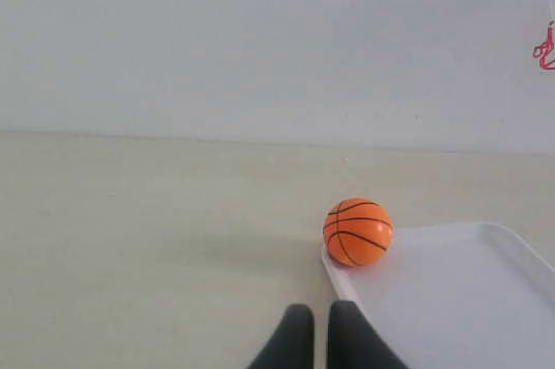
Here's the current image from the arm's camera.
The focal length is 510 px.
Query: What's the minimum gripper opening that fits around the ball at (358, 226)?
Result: 5.8 cm.
